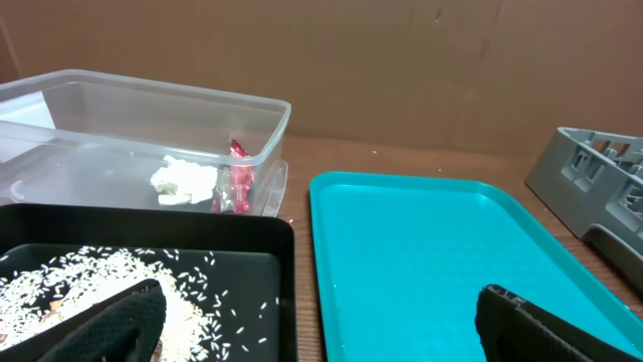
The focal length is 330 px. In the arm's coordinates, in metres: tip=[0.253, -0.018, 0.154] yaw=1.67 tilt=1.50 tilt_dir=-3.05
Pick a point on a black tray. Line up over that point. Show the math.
Black tray: at (45, 230)
Where the gripper would land: below the image
Error right in the image ≈ -0.236 m
Error up in the image ≈ 0.170 m
Image right, in the arm's axes = (cos(yaw), sin(yaw)) = (cos(1.67), sin(1.67)) = (-0.099, 0.995)
Image up, in the arm's axes = (-sin(yaw), cos(yaw)) = (-0.995, -0.099)
Move = error right × image right + error up × image up = -0.236 × (-0.099, 0.995) + 0.170 × (-0.995, -0.099) = (-0.146, -0.252) m
Goal = tip + move = (0.253, -0.018) + (-0.146, -0.252) = (0.107, -0.270) m
Distance to move = √((-0.146)² + (-0.252)²) = 0.291 m
Lined up to begin with (within 0.02 m)? 0.291 ≥ 0.02, so no
